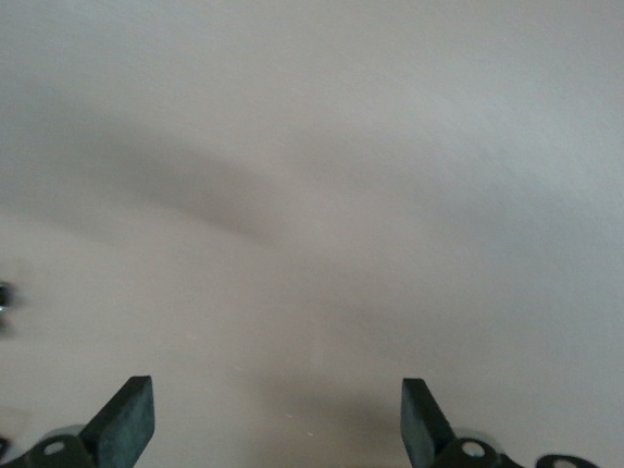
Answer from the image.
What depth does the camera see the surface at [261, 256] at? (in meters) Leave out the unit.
0.280
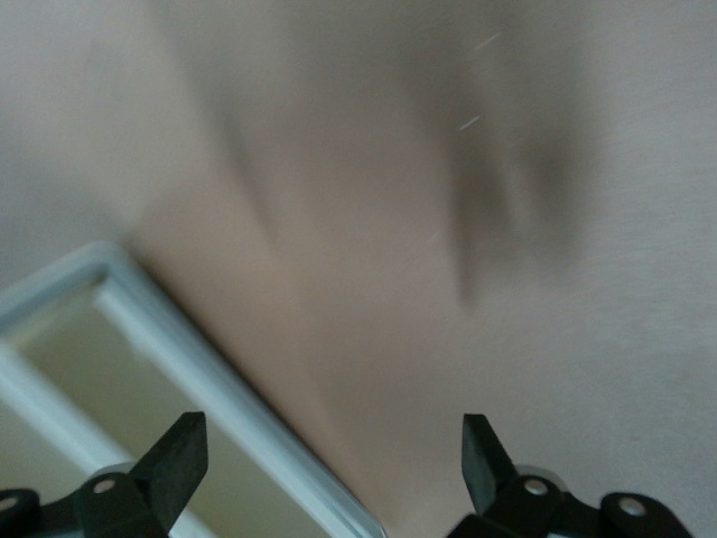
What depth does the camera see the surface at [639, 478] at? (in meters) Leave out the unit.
0.197
